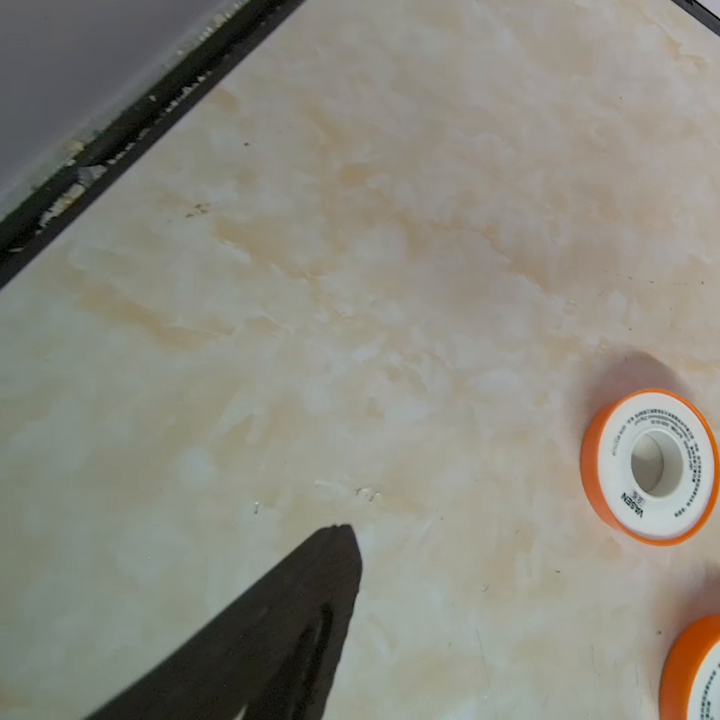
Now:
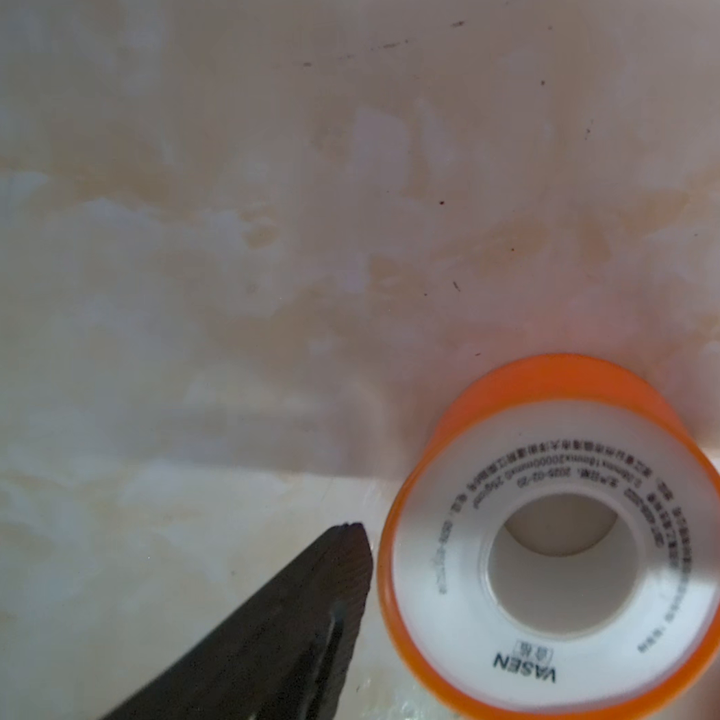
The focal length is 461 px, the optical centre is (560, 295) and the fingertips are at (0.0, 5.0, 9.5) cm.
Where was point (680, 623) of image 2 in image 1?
[691, 508]
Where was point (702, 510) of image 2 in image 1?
[707, 463]
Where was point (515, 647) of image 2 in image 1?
[631, 493]
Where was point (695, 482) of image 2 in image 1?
[707, 450]
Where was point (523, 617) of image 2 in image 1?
[637, 480]
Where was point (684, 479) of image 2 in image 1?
[704, 446]
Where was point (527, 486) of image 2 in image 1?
[655, 423]
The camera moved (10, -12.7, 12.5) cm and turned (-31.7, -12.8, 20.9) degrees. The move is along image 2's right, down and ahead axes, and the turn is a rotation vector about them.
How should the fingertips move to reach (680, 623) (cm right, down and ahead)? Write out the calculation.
Match in image 1: (691, 508)
Lens distortion: small
With the camera's turn undone = (691, 508) rotated by (31.7, 12.8, -20.9) degrees = (824, 169)
Shift in y = 169 - 623 = -454 px
Pixels from centre = 169 - 295 = -126 px
Depth = (focal length * move down - pixels from centre * move ahead) / shift = (461 * (-12.7) - (-126) * 12.5) / (-454) = (-5854.7 - (-1575)) / (-454) = -4279.7 / (-454) = 9.4 cm
Right of the camera ≈ 2.5 cm
Down from the camera ≈ 6.3 cm
From the fingertips = (right, down, depth) - fingertips = (2.5, 6.3, 9.4) - (0.0, 5.0, 9.5) = (2.5, 1.3, -0.1) cm
Between the fingers? maybe
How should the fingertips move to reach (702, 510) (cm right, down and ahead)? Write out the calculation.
Match in image 1: (707, 463)
Lens distortion: small
With the camera's turn undone = (707, 463) rotated by (31.7, 12.8, -20.9) degrees = (837, 117)
Shift in y = 117 - 510 = -393 px
Pixels from centre = 117 - 295 = -178 px
Depth = (focal length * move down - pixels from centre * move ahead) / shift = (461 * (-12.7) - (-178) * 12.5) / (-393) = (-5854.7 - (-2225)) / (-393) = -3629.7 / (-393) = 9.2 cm
Right of the camera ≈ 2.9 cm
Down from the camera ≈ 4.1 cm
From the fingertips = (right, down, depth) - fingertips = (2.9, 4.1, 9.2) - (0.0, 5.0, 9.5) = (2.9, -0.9, -0.3) cm
Between the fingers? maybe
